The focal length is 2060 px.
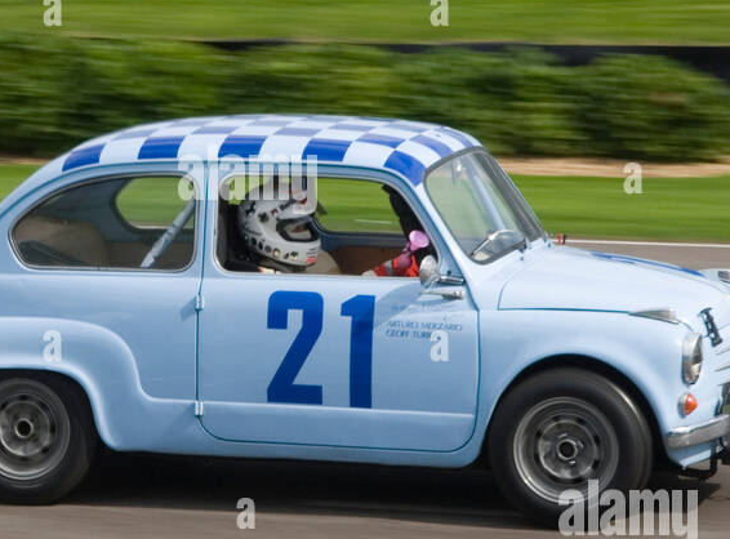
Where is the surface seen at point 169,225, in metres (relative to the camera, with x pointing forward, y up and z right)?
(8.26, 0.18, -0.79)

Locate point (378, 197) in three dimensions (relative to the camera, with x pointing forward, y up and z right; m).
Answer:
(8.30, 0.29, 0.05)

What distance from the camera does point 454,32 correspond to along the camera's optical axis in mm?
20302

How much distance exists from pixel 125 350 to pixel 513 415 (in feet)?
5.11

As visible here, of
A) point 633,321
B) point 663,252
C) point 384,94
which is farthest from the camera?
point 384,94

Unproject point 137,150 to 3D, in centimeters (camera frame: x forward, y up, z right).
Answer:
(831, 48, -92)

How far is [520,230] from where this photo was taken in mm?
8675

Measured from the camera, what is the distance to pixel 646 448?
7.79 meters

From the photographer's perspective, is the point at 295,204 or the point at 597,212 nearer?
the point at 295,204

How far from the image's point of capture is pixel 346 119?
28.2ft

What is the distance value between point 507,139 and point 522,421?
958cm

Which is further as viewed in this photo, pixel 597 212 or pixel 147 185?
pixel 597 212

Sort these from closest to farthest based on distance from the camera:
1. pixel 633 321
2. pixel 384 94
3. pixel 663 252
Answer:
1. pixel 633 321
2. pixel 663 252
3. pixel 384 94

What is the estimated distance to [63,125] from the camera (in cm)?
1772

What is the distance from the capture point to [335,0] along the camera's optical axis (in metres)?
21.3

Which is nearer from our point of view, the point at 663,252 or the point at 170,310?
the point at 170,310

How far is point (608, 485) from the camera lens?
25.8ft

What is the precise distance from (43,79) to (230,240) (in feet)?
32.7

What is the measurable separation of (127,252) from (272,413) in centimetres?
95

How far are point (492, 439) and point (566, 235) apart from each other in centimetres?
680

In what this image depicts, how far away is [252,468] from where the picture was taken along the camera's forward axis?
9.02 meters

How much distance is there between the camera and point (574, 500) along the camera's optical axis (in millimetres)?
7928

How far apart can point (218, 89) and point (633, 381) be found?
1030 cm
